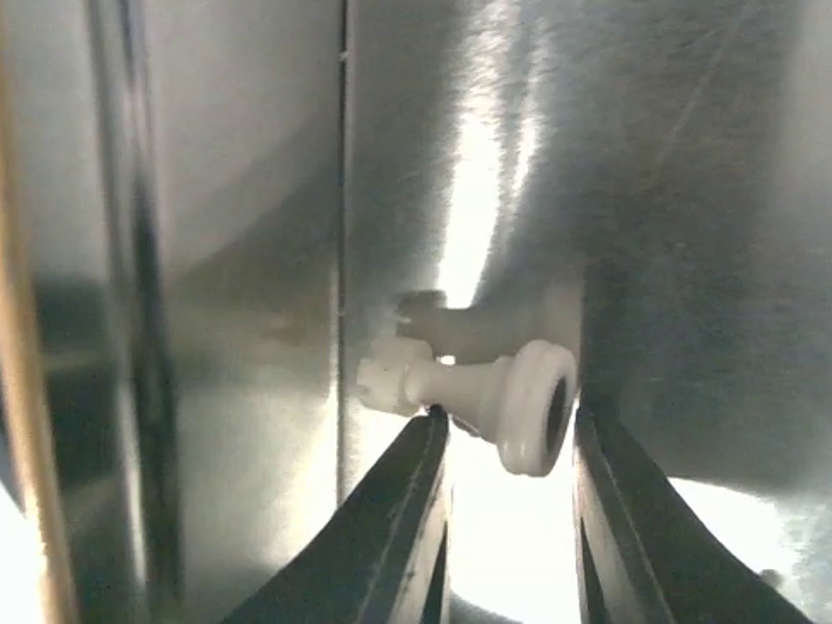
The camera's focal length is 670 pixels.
how far r the fingers from the white pawn at column 513, row 400
0.5 inches
